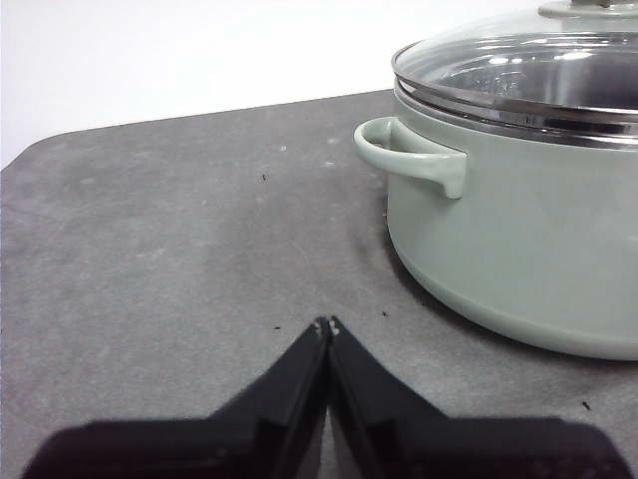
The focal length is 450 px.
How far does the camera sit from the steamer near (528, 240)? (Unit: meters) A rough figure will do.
about 0.22 m

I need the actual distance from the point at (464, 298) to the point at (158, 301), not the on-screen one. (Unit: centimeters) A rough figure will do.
about 22 cm

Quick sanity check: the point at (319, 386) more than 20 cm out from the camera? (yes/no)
no

